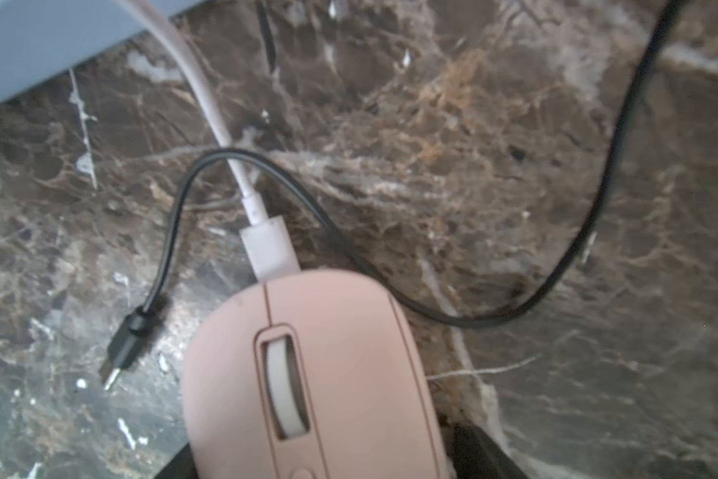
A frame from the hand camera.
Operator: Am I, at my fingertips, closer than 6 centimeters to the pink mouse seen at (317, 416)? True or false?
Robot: True.
